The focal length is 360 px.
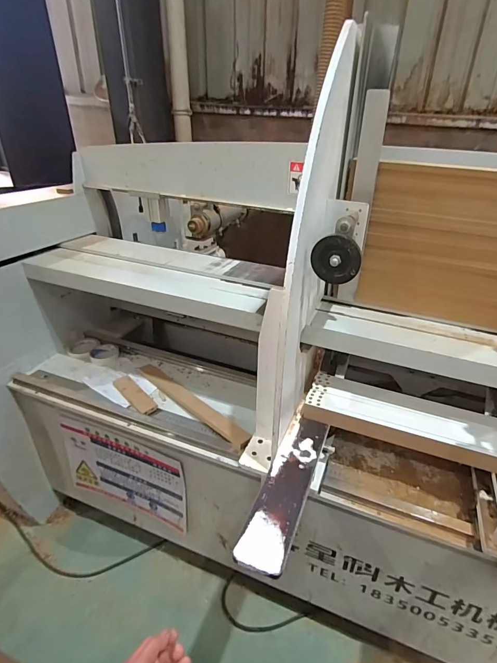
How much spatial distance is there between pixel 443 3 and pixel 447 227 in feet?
6.393

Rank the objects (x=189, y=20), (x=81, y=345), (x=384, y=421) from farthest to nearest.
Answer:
(x=189, y=20), (x=81, y=345), (x=384, y=421)

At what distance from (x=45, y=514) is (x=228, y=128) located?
2.204 meters

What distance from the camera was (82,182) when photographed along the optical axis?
107.0 cm

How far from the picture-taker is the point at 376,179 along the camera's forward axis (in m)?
0.644

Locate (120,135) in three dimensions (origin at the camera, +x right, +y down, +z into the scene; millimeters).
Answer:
(-742, -1165, 2146)

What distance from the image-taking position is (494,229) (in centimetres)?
60.6

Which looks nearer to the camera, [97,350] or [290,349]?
[290,349]

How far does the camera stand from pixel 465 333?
696mm

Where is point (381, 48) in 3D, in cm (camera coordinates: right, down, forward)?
(23.0, -49.0, 58.6)

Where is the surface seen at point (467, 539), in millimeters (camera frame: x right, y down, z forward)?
(401, 376, 643)

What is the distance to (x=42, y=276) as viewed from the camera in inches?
37.83

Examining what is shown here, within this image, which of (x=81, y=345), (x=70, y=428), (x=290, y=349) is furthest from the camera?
(x=81, y=345)

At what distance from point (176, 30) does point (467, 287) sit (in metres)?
2.248

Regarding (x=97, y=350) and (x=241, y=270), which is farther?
(x=97, y=350)

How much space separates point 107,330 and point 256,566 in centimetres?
93.0

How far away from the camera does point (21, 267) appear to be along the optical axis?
3.189 feet

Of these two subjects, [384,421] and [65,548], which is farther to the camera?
[65,548]

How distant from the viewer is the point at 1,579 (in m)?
1.111

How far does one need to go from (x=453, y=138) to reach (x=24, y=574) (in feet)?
8.576

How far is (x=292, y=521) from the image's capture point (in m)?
0.572

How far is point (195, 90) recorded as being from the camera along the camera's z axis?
2.243 metres

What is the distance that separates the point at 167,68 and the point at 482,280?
227.2 centimetres
